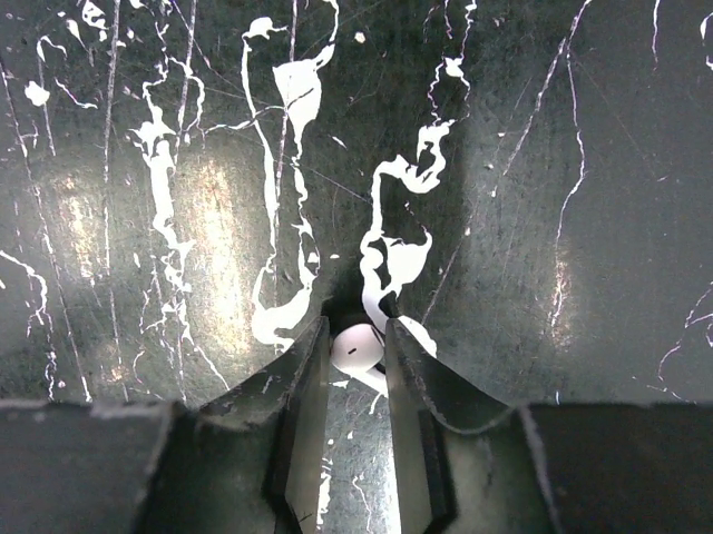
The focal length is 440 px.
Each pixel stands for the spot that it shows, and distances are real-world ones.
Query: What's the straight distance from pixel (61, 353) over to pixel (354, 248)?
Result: Looks like 11.6 centimeters.
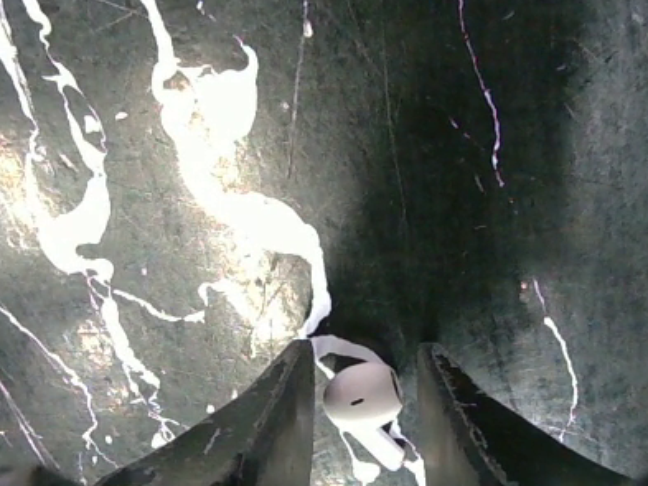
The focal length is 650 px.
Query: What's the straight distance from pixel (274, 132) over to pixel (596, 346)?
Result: Looks like 8.6 centimeters.
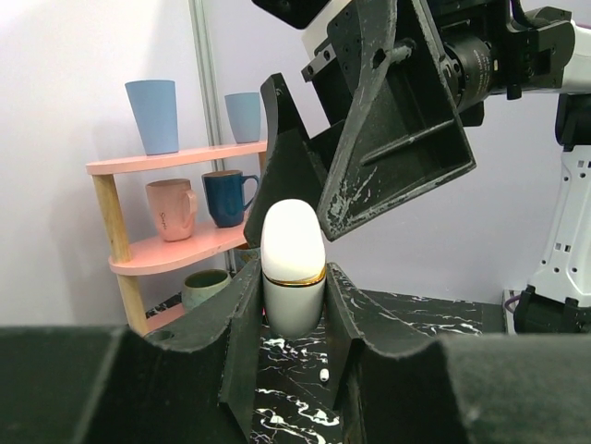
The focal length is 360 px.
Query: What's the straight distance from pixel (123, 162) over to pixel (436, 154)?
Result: Looks like 50.9 centimeters.
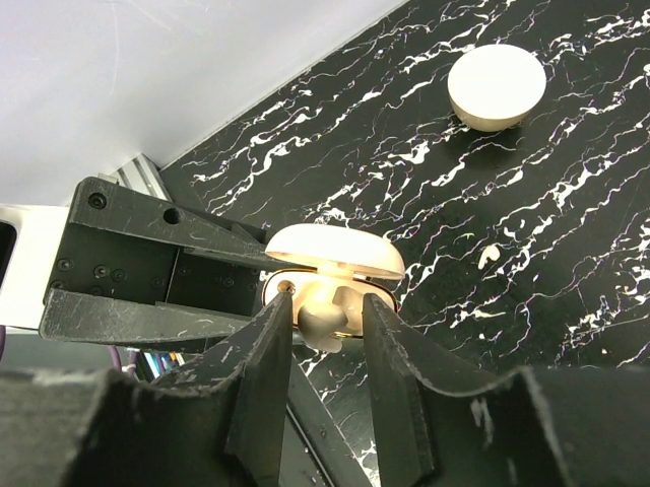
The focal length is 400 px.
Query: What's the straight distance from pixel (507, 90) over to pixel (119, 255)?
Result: Looks like 51.8 centimeters.
